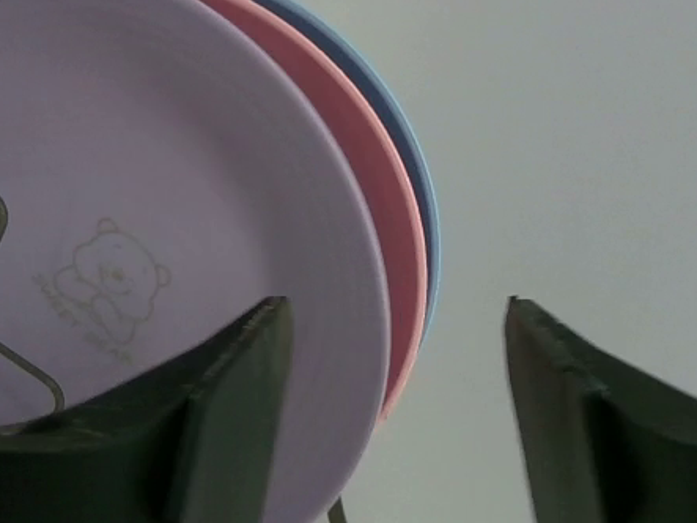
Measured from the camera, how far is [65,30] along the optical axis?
173 mm

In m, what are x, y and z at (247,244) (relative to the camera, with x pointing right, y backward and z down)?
(-0.030, -0.191, -0.005)

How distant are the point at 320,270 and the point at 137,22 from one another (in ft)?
0.275

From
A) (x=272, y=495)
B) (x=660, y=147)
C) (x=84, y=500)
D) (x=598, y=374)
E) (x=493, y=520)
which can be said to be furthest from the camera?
(x=493, y=520)

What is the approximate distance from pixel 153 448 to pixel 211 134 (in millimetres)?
122

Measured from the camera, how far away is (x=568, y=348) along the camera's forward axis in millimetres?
104

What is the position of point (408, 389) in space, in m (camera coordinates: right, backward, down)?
(0.048, -0.493, 0.100)

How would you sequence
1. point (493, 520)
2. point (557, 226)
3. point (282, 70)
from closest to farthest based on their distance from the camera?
point (282, 70) → point (557, 226) → point (493, 520)

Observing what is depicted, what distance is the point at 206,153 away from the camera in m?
0.185

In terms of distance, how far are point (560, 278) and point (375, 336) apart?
28.8cm

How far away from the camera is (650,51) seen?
1.246 feet

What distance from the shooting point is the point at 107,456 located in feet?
0.210

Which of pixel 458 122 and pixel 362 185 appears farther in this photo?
pixel 458 122

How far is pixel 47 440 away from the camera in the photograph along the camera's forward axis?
0.066m

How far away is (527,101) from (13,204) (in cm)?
32.8

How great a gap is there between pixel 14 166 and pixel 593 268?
35.5 centimetres

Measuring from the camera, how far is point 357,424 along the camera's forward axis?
18.9cm

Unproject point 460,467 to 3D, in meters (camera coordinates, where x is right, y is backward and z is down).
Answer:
(0.088, -0.489, 0.160)

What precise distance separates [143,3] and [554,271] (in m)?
0.343

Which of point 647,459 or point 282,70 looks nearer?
point 647,459

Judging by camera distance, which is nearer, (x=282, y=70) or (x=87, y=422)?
(x=87, y=422)

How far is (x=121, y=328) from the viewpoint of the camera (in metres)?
0.206

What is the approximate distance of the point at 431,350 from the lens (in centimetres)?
47.8
